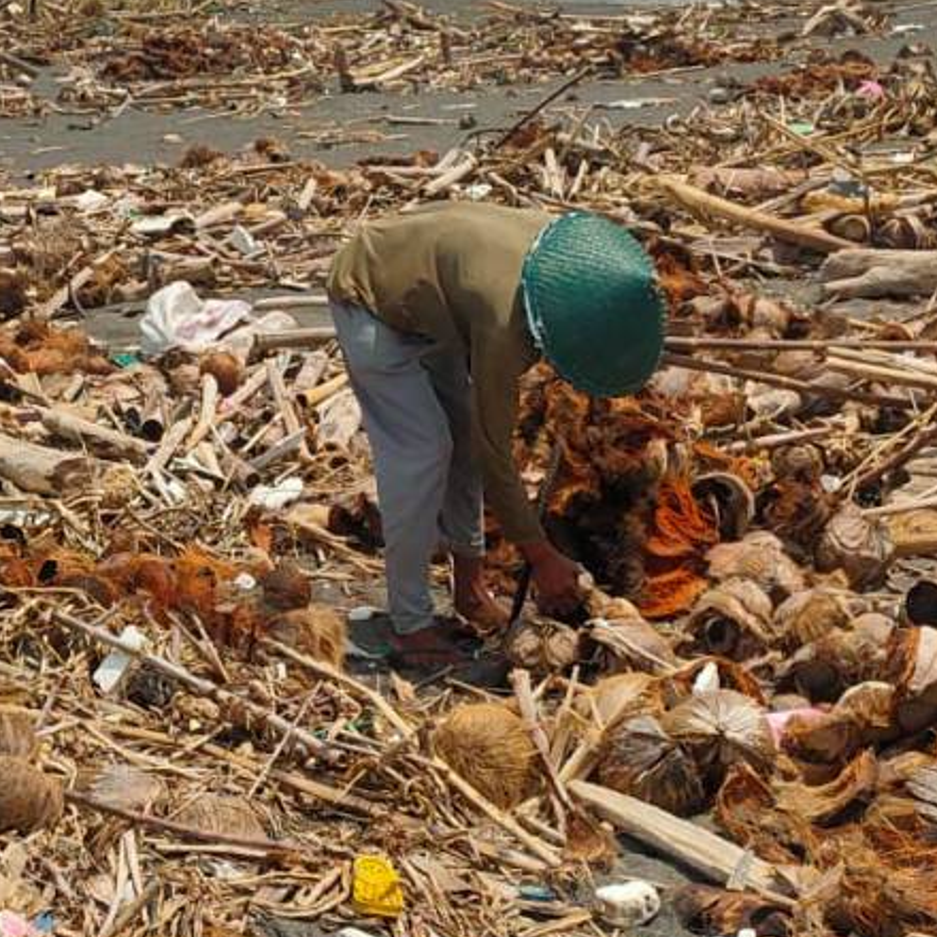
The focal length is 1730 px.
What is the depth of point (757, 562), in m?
5.543
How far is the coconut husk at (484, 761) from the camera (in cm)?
456.2
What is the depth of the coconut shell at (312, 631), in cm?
526.6
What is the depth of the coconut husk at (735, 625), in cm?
527.7
